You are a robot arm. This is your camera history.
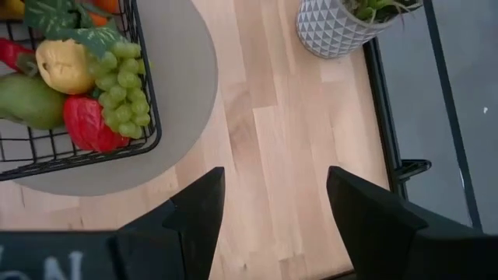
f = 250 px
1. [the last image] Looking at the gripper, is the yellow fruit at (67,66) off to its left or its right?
left
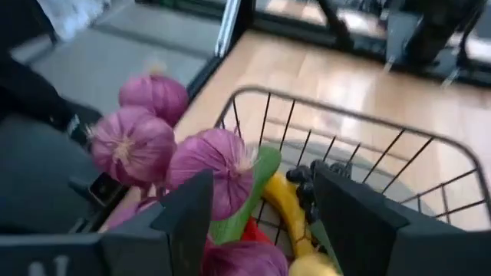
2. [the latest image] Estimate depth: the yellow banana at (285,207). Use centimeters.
25.6
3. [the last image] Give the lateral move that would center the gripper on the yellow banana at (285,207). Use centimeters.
3.2 to the right
